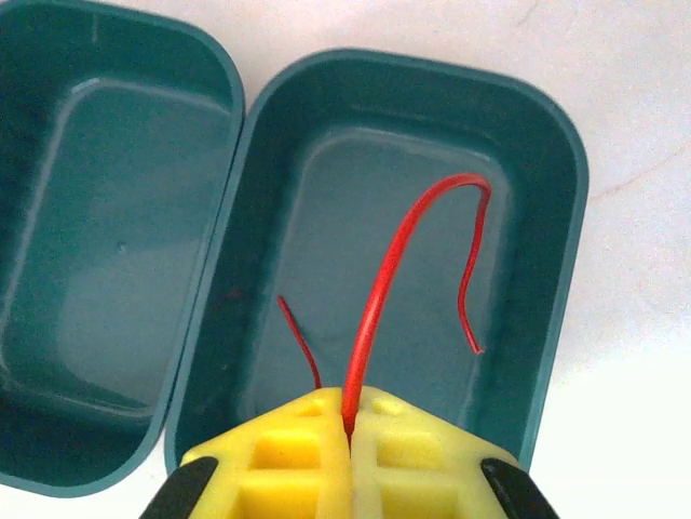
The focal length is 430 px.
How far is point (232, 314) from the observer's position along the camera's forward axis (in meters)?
0.231

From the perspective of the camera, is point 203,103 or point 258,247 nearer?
point 258,247

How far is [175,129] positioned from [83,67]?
6.8 cm

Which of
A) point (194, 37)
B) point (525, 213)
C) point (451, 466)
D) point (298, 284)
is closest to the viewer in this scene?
point (451, 466)

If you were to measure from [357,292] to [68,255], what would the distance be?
7.48 inches

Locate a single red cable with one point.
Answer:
[387, 271]

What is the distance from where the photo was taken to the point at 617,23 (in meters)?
0.259

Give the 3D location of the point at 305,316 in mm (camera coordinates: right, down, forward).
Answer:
(-23, 34, 258)

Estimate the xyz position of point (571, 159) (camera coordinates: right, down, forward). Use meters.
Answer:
(0.105, -0.046, 0.194)

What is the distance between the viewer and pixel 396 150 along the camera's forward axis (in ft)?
0.856

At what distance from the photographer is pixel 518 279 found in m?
0.229

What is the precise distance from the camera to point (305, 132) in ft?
0.825

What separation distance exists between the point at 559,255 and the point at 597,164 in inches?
3.85

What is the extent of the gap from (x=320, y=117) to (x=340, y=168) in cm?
3.3

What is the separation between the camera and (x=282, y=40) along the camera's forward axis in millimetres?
278

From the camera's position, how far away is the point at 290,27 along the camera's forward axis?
0.278 m

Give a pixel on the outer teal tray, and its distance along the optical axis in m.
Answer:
(564, 174), 0.201 m

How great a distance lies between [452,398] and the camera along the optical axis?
0.806 ft

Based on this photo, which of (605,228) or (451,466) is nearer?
(451,466)
